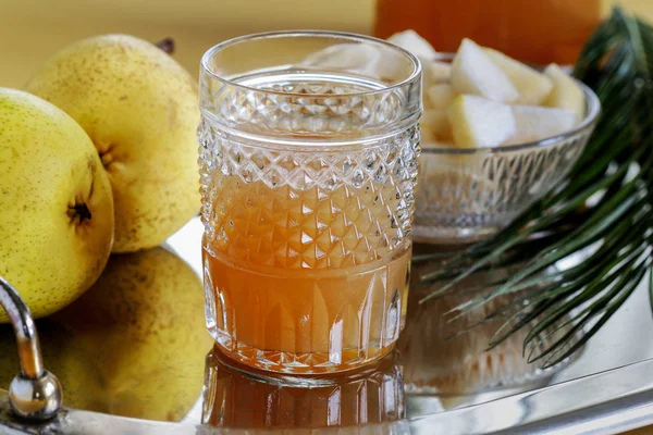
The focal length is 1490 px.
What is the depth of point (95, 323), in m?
0.513
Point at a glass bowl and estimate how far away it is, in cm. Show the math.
Pixel: (493, 182)
Edges: (413, 225), (600, 110)
Size in the image = √((600 − 413)² + (225 − 110)²) = 220 px
Physical size ≈ 8.3 cm
Depth = focal length × physical size ÷ size in the image = 1490 × 8.3 ÷ 220 = 56.2 cm
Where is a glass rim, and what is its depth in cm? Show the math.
Pixel: (309, 34)
Edges: (202, 56), (420, 64)
Size in the image = √((420 − 202)² + (64 − 56)²) = 218 px
Physical size ≈ 6.9 cm
Depth = focal length × physical size ÷ size in the image = 1490 × 6.9 ÷ 218 = 47.2 cm
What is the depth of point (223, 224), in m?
0.472
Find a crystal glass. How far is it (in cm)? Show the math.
Pixel: (306, 198)
Edges: (303, 371), (312, 32)
Size in the image = √((312 − 303)² + (371 − 32)²) = 339 px
Physical size ≈ 10.6 cm
Depth = focal length × physical size ÷ size in the image = 1490 × 10.6 ÷ 339 = 46.6 cm
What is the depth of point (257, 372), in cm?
48.0
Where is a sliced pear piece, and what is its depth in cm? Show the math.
Pixel: (522, 78)
Edges: (485, 48), (545, 98)
Size in the image = √((545 − 485)² + (98 − 48)²) = 78 px
Physical size ≈ 3.1 cm
Depth = focal length × physical size ÷ size in the image = 1490 × 3.1 ÷ 78 = 59.2 cm
